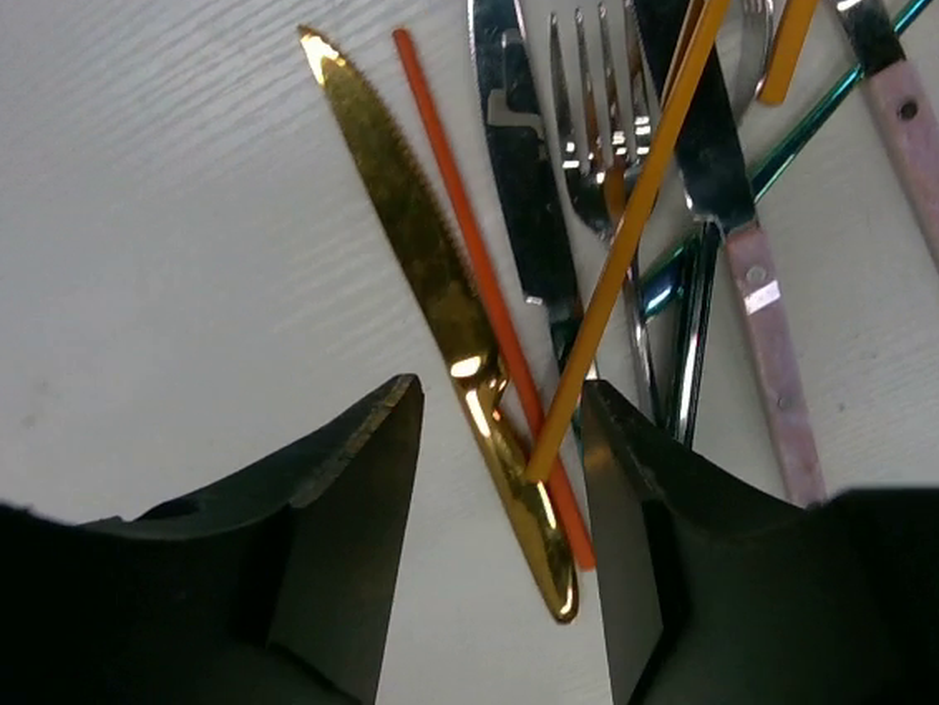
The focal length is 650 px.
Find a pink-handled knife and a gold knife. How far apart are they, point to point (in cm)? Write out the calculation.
Pink-handled knife: at (898, 95), depth ≈ 17.1 cm
Gold knife: at (400, 191), depth ≈ 18.8 cm
Gap across the image ≈ 13.8 cm
Depth gap = 18.8 - 17.1 = 1.7 cm
Straight-line distance = sqrt(gap across the image^2 + depth gap^2) = sqrt(13.8^2 + 1.7^2) = 13.9 cm
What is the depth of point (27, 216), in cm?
19.3
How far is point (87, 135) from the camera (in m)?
0.184
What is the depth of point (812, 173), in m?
0.186
